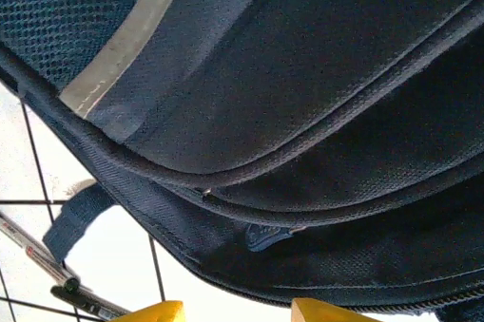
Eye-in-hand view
For it to be horizontally centred in the picture, the thin black pen seen at (20, 238) would have to travel to the right.
With respect to the loose backpack strap seen at (77, 224), the fingertips show up on the right side of the frame.
